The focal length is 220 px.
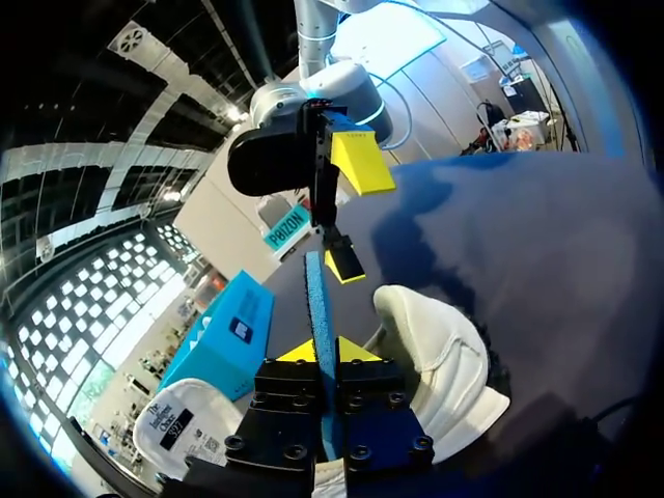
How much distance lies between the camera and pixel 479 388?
83 mm

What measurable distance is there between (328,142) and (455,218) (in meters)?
0.25

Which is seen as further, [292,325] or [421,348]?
[292,325]

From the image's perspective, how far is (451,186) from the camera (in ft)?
1.21

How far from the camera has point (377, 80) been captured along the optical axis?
4.397 ft

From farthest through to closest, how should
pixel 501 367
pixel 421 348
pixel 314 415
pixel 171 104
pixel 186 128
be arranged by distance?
pixel 186 128 > pixel 171 104 > pixel 501 367 > pixel 421 348 > pixel 314 415

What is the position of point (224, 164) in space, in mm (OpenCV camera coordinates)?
(-1122, -956, 2004)

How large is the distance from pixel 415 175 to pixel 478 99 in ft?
8.30

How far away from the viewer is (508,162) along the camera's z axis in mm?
263

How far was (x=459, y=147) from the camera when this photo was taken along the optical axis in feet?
6.45

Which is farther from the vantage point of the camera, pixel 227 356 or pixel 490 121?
pixel 490 121

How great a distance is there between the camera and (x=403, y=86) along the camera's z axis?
1.69 meters

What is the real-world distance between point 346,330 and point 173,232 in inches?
363.26

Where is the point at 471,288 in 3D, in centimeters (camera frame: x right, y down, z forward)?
(14.8, 3.6, 19.3)

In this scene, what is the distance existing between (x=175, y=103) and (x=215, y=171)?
4895 mm

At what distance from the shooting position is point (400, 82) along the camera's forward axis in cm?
166.6

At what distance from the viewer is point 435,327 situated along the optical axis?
0.281 feet

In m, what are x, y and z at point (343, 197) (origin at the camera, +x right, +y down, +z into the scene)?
(0.106, -0.437, 1.654)

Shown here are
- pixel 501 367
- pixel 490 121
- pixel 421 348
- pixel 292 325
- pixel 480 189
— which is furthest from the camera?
pixel 490 121

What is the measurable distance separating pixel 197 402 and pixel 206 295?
4264mm

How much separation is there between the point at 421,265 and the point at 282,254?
1.54 metres

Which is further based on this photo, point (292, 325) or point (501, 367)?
point (292, 325)

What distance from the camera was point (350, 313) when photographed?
0.33m
